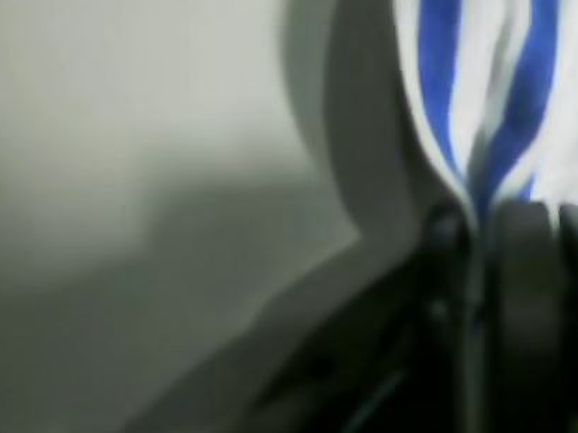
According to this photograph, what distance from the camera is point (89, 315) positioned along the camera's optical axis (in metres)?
0.13

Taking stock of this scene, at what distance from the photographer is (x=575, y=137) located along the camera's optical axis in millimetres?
120

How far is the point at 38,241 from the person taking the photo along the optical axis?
13.2cm

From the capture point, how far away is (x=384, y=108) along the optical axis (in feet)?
0.45

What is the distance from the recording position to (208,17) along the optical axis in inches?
5.19

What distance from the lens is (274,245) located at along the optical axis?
137 mm

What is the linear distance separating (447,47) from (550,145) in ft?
0.07

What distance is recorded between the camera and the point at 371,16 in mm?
134

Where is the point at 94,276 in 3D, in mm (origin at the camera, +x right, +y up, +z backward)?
(-29, -10, -134)

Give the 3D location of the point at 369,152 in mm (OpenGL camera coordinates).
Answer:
(14, 11, -136)

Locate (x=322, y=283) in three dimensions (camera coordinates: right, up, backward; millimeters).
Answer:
(6, -12, -135)

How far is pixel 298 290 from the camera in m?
0.14

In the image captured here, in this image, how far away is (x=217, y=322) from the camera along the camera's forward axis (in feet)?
0.45
